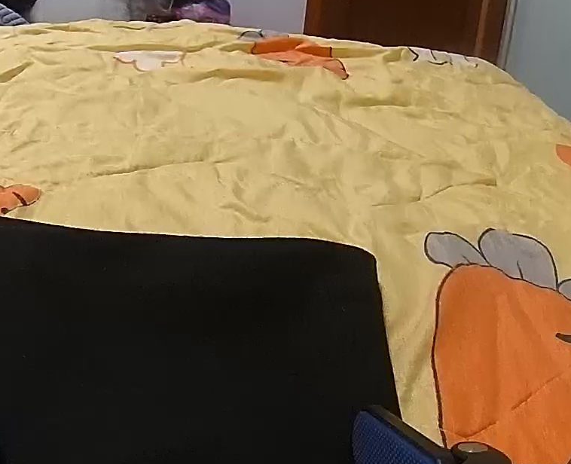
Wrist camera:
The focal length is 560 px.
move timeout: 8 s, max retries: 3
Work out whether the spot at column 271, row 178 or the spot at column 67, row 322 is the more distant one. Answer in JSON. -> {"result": "spot at column 271, row 178"}
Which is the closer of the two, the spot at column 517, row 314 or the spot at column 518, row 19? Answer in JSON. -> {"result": "spot at column 517, row 314"}
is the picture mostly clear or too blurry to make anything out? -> mostly clear, slightly soft
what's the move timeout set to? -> 8 s
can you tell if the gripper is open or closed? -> can't tell, it's mostly out of view
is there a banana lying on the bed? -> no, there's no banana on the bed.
